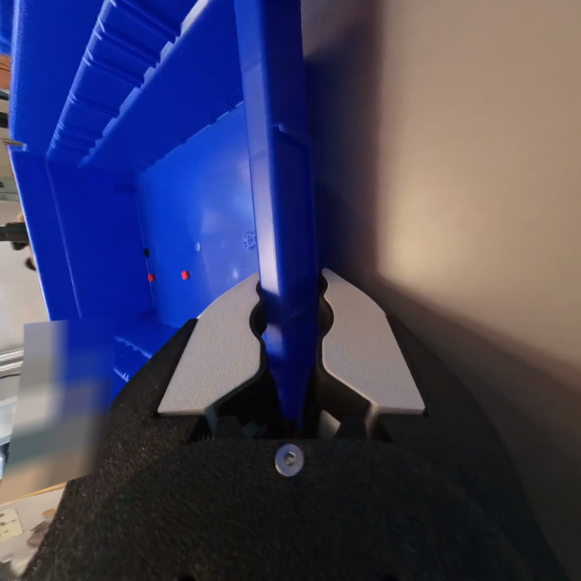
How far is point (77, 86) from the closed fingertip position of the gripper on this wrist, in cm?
17.7

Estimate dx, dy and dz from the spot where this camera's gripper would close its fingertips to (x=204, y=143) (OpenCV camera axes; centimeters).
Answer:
(-6.9, -11.0, 5.2)

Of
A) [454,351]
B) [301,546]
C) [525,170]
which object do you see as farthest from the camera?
[454,351]

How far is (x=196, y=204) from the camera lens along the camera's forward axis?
220 mm

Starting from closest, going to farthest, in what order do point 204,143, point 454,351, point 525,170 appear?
point 525,170
point 454,351
point 204,143

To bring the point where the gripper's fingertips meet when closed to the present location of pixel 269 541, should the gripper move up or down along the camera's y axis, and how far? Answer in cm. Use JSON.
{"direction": "down", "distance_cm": 5.0}

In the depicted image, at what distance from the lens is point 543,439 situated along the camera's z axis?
0.280 ft

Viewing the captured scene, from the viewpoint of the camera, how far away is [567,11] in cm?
6.8

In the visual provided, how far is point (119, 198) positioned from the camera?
0.972ft

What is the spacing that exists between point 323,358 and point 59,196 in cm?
33.2

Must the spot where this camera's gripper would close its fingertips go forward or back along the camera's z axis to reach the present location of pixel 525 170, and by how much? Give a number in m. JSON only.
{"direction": "back", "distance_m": 0.066}

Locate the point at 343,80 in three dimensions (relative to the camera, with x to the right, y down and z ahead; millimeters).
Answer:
(26, -103, 119)

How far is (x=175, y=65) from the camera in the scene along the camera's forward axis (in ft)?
0.439

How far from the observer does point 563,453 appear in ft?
0.269

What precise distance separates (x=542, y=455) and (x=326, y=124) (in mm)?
169

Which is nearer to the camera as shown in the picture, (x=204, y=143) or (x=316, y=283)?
(x=316, y=283)

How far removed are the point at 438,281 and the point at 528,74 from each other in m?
0.069

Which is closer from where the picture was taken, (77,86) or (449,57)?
(449,57)

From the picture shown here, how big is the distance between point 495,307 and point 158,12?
0.190m

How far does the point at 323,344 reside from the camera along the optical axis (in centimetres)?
8.1

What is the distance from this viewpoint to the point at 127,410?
0.063m

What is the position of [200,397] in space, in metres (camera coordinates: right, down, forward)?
(-0.024, 0.029, 0.066)

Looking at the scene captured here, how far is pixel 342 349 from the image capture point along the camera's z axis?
3.12 inches

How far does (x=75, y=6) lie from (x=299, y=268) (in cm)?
15.3

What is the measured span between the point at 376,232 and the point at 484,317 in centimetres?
5.6

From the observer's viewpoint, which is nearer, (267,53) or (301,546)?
(301,546)

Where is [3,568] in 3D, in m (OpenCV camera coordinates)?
(-0.553, 0.536, 0.470)
